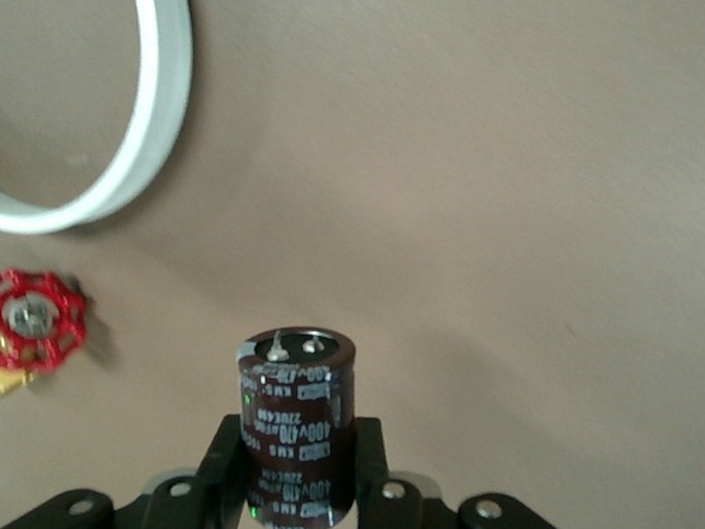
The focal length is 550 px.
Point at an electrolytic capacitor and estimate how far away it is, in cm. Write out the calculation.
Position in the image: (293, 430)
Edges: (241, 430), (354, 430)
Size in the image = 354 − 241 = 113 px
Actual size ≈ 2.9 cm
Distance = focal length × actual size ÷ size in the image = 550 × 2.9 ÷ 113 = 14.1 cm
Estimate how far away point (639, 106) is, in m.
0.19
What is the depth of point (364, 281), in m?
0.23
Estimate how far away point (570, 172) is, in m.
0.20
